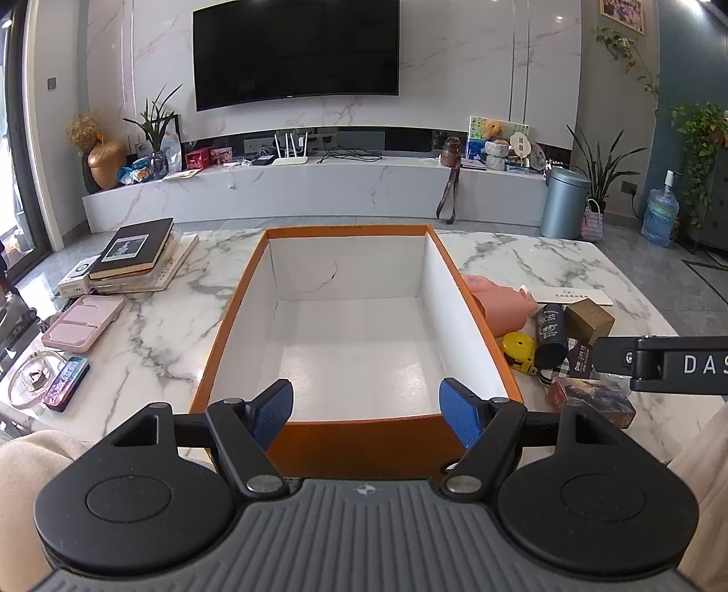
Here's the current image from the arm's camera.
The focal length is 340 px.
Q: What's the range from the camera to the point at [294, 350]? (Unit: centimetres) Answer in JSON.
A: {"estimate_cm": 37.8}
Q: Which one is closer up, the long marble shelf near [319, 187] or the point at [371, 537]? Answer in JSON.
A: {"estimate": "point at [371, 537]"}
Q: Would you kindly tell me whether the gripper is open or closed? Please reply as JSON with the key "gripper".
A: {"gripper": "open"}
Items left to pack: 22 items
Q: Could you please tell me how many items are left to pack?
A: There are 22 items left to pack.
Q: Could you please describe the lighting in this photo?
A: Bright indoor lighting with daylight
Q: Which lies at the greater depth: the point at [251, 135] or the dark TV near [296, 50]? Answer in JSON.
A: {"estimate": "point at [251, 135]"}
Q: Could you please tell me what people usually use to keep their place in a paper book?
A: A bookmark
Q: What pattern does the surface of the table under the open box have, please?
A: White marble with grey veins
